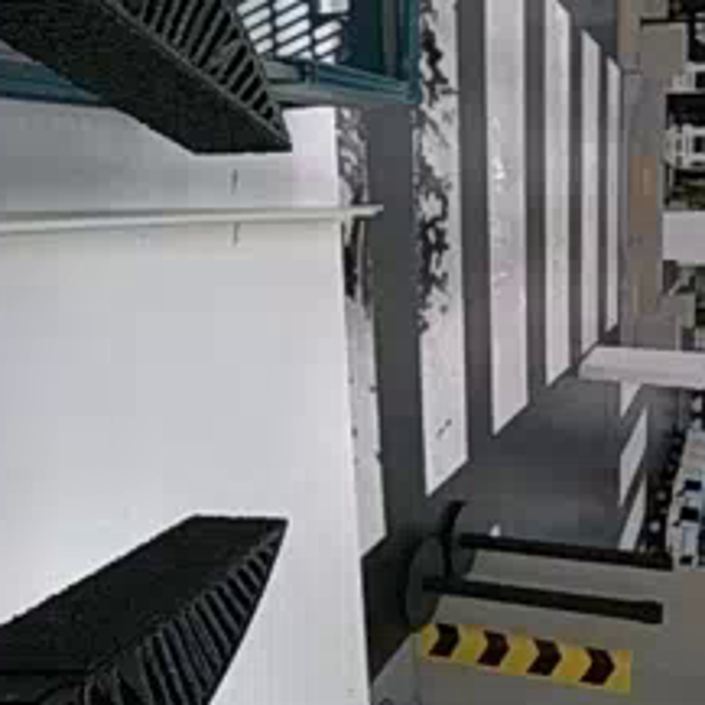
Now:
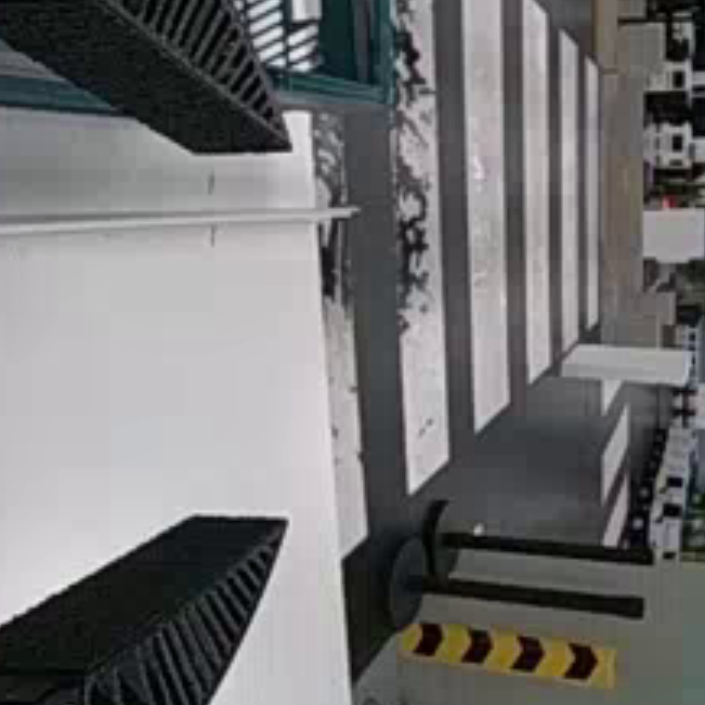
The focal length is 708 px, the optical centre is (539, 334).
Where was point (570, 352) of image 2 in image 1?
[588, 354]
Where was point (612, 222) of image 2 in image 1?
[632, 223]
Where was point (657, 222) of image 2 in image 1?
[678, 224]
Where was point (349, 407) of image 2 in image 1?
[368, 407]
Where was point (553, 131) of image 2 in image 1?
[575, 132]
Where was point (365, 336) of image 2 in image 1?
[384, 336]
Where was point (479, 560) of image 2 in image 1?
[495, 561]
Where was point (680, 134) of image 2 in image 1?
[702, 136]
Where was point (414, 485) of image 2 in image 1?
[431, 485]
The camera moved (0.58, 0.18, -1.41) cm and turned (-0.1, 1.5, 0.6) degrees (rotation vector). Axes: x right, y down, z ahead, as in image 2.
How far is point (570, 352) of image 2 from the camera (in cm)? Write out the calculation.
In image 1: (588, 354)
Lens distortion: small
Without the rotation = (588, 354) rotated by (0.1, -1.5, -0.6) degrees = (570, 352)
Parallax in x = 570 − 570 = 0 px, too small to triangulate
Estimated depth ≈ 537.3 cm
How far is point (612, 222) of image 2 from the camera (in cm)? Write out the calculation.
In image 1: (632, 223)
Lens distortion: small
Without the rotation = (632, 223) rotated by (0.1, -1.5, -0.6) degrees = (612, 221)
Parallax in y = 221 − 222 = -1 px, too small to triangulate
Estimated depth ≈ 694.9 cm
